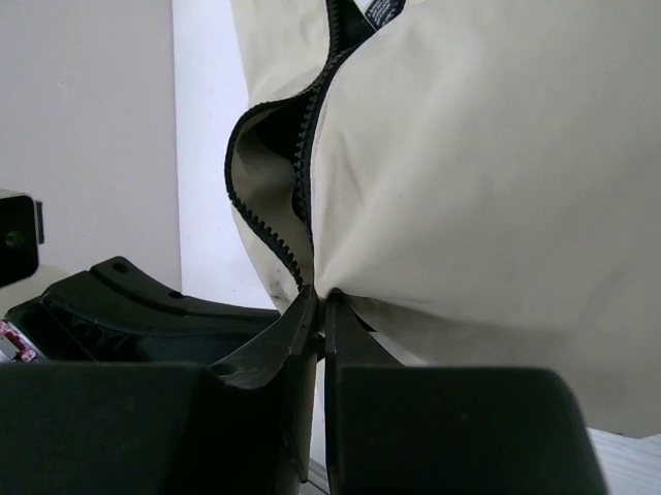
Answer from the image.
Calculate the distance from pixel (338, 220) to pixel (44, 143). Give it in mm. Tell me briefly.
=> Just about 642 mm.
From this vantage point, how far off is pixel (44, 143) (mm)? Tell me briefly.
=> Pixel (44, 143) sits about 598 mm away.
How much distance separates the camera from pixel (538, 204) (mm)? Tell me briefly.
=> Close to 139 mm.
